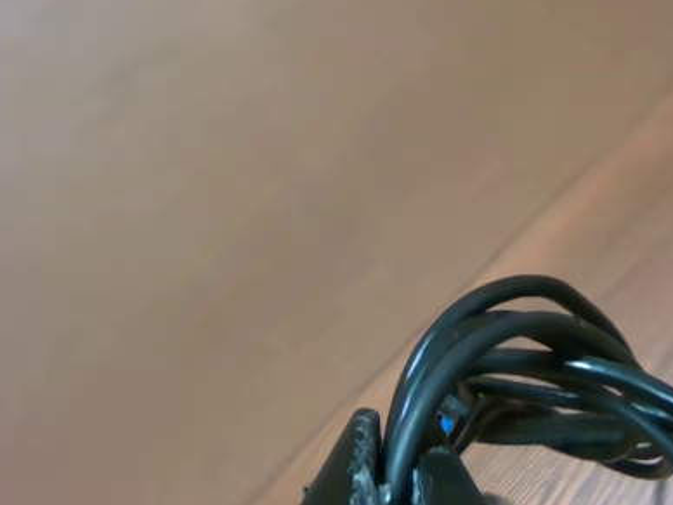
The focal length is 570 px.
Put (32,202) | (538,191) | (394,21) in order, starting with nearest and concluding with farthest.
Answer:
1. (32,202)
2. (394,21)
3. (538,191)

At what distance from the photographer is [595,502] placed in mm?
443

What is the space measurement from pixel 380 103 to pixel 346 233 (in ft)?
0.469

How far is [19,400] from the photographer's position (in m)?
0.542

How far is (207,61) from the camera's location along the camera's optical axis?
0.507 m

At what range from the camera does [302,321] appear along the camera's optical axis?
630 mm

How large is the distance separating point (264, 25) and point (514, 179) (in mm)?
350

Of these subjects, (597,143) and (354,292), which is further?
(597,143)

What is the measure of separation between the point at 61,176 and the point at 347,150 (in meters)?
0.259

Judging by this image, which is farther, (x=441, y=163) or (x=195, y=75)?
(x=441, y=163)

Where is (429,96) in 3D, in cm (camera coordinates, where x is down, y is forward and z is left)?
(-16.9, 60.1, -10.1)

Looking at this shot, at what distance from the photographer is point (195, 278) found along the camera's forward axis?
56.7 centimetres

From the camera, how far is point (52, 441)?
1.854 ft

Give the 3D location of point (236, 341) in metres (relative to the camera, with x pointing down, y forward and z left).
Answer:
(0.092, 0.606, 0.102)

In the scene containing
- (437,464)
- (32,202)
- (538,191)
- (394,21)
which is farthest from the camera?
(538,191)

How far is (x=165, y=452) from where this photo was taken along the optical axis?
61.5cm

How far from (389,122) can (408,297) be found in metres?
0.212

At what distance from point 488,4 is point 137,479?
0.625 m

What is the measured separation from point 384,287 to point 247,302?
16.0cm

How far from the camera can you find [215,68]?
512 millimetres

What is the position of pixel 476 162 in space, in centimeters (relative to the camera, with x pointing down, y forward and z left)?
(-10.7, 65.2, -16.6)

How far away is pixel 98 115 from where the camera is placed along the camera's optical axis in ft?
1.607

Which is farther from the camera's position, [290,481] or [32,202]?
[290,481]
